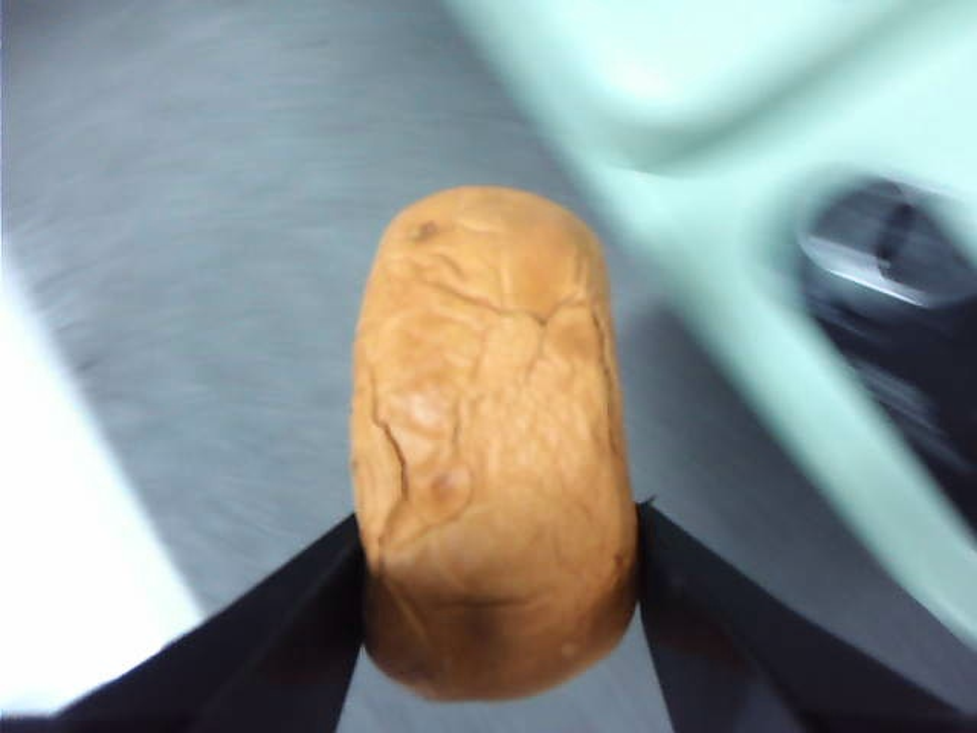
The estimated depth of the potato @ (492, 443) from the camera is 10 centimeters.
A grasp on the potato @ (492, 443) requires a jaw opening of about 4 centimeters.
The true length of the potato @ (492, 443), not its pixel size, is 8 centimeters.
